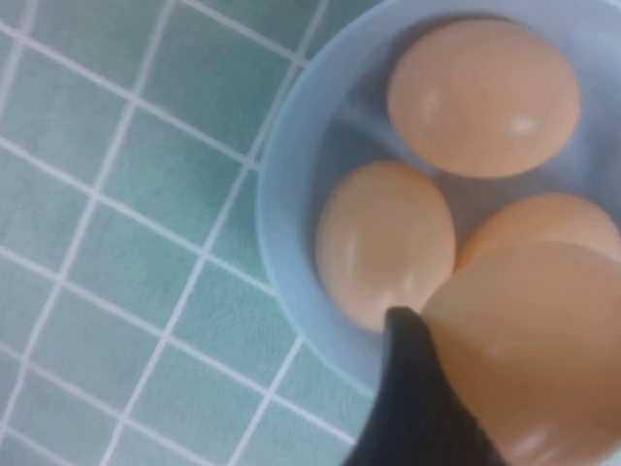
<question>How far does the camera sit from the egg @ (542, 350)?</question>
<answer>approx. 10.1 centimetres</answer>
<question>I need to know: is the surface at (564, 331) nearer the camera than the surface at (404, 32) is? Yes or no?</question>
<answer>yes</answer>
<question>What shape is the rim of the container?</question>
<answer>The visible part of its rim is curved, like part of a circle.</answer>
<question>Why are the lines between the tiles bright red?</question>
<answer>They aren't red; the lines between the tiles are pale, close to white.</answer>
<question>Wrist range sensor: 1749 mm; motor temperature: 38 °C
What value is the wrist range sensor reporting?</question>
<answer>The wrist range sensor is reporting 1749 mm.</answer>
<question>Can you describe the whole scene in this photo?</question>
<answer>A light blue bowl holding brown eggs sits on a green tiled surface with pale grid lines. Another egg-like object is close to the camera at the lower right, next to a dark, blurry finger of the gripper.</answer>
